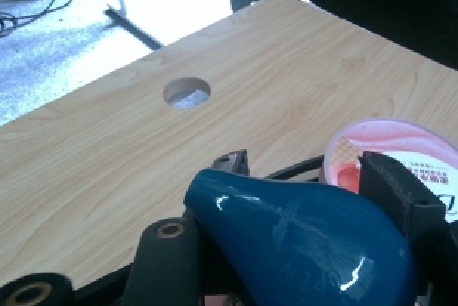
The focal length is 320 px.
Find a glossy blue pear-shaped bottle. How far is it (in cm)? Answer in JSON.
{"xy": [309, 262], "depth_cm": 7.1}
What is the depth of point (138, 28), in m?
1.468
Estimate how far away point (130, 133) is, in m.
0.298
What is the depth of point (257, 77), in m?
0.357
